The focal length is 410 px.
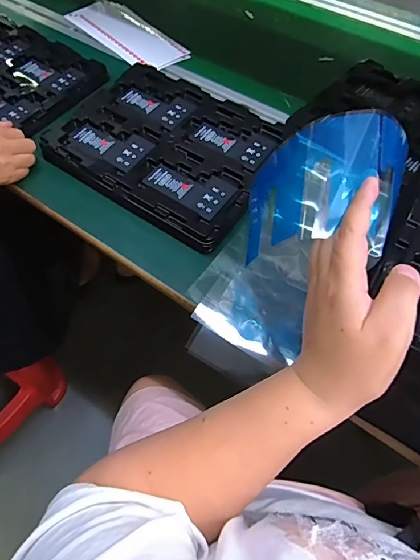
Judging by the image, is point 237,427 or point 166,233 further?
point 166,233

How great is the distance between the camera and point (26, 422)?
106.6 centimetres

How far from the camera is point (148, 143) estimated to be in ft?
1.731

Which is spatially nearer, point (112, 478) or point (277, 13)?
point (112, 478)

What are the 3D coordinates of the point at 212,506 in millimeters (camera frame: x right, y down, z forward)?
(1, 151, 285)

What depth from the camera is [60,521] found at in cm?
25.5

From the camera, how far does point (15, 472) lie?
1.070 m

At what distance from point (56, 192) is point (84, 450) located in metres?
0.857

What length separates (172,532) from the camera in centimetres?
23.5

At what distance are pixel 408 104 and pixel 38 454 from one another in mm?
1158

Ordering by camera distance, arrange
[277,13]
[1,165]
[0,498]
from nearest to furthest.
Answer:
[1,165] < [277,13] < [0,498]

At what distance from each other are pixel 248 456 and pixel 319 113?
49.2 centimetres

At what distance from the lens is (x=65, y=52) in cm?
63.0

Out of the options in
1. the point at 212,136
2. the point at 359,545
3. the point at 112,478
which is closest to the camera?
the point at 359,545

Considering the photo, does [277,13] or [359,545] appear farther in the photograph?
[277,13]

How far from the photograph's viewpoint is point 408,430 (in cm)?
37.7

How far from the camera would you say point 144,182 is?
0.497m

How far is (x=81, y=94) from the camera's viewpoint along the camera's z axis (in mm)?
589

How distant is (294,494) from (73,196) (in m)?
0.429

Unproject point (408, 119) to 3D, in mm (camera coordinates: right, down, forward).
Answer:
(290, -238, 620)

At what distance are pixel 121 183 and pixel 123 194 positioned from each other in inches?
0.57

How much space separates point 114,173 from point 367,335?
1.189ft

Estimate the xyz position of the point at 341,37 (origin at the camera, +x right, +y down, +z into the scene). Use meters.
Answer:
(0.230, -0.428, 0.724)
